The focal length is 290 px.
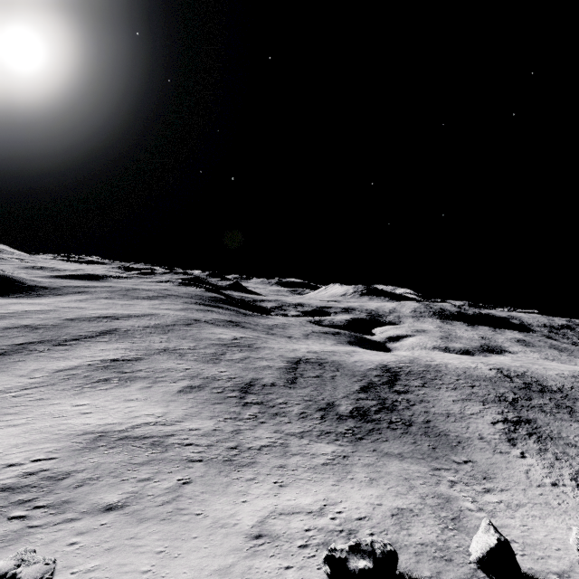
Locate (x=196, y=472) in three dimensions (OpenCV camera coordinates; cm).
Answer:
(-647, 1278, 2020)

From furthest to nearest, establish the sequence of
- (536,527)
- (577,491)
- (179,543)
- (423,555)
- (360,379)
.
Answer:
(360,379) → (577,491) → (536,527) → (423,555) → (179,543)

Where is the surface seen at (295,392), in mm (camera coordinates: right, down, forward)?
(859, 14997, 42281)

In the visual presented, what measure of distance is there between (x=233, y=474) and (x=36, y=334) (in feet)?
203

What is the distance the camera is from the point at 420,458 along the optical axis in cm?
3034

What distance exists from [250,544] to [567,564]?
61.7 ft

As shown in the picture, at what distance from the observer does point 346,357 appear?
214 ft

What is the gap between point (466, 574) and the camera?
14.8 metres

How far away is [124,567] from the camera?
1196 cm

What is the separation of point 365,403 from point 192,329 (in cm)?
4908

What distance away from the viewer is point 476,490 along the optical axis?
25.8 metres

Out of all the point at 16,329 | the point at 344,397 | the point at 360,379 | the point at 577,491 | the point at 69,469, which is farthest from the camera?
the point at 16,329

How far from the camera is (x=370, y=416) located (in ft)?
125

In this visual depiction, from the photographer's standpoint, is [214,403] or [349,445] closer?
[349,445]

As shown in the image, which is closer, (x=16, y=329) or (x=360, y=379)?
(x=360, y=379)

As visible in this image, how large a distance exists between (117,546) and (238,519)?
593 centimetres

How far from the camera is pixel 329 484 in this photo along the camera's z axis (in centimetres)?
2217

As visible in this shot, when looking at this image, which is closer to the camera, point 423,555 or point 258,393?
point 423,555

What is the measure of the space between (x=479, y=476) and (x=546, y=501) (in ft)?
16.6

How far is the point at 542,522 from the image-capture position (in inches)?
865

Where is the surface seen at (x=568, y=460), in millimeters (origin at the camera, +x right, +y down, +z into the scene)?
(31513, 19357, 32688)

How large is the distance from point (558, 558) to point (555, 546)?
1.49 meters

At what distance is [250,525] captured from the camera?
15867 millimetres
